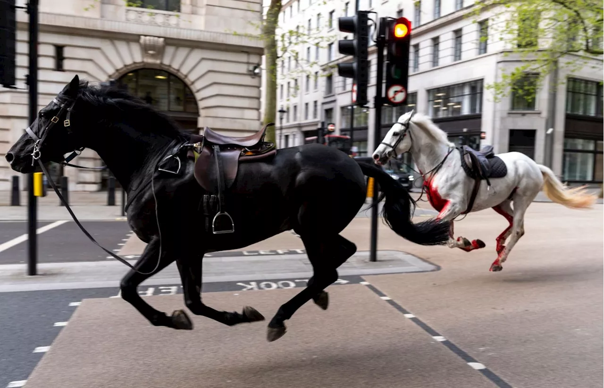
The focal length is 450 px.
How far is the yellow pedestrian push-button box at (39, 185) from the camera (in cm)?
645.3
